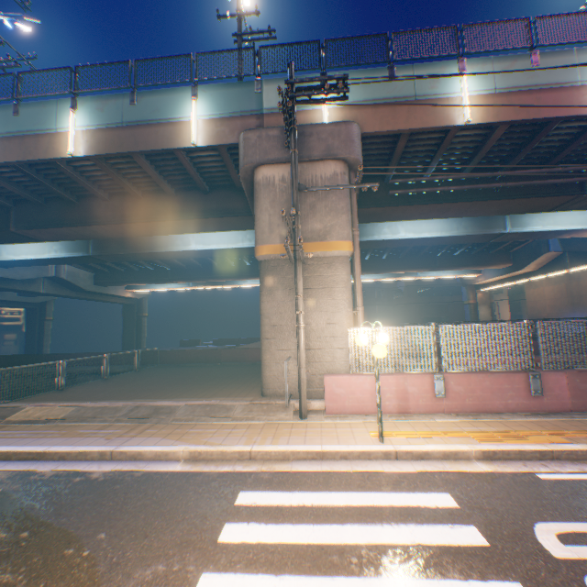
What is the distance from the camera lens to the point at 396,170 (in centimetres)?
1366

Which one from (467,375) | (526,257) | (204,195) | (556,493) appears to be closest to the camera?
(556,493)

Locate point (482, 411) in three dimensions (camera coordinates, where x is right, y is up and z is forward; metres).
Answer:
(4.77, -2.97, 7.39)

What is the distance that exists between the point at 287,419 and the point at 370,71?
40.7 feet

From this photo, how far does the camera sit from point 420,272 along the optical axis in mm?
35094

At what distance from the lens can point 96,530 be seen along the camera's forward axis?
383 centimetres

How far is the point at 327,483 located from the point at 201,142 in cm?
1174

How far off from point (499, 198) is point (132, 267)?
104 ft

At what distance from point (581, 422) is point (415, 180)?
1074 centimetres

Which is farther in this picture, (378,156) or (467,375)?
(378,156)

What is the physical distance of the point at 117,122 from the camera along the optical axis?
38.1 feet

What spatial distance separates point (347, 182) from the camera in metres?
9.98

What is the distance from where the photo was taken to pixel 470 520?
12.4 feet

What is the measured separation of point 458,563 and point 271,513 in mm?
2273

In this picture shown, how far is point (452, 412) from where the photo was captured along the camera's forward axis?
24.4 feet

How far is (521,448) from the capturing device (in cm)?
537

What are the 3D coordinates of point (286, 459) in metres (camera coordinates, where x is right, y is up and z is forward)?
(-0.13, -3.18, 5.63)

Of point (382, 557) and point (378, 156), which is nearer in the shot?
point (382, 557)

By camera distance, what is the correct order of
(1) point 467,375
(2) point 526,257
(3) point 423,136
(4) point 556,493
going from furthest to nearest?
(2) point 526,257, (3) point 423,136, (1) point 467,375, (4) point 556,493

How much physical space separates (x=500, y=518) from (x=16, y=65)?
22.2 m

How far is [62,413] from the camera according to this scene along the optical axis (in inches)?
328

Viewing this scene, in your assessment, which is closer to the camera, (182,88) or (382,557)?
(382,557)

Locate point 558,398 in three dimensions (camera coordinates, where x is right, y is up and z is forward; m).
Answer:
(6.57, -2.61, 7.29)
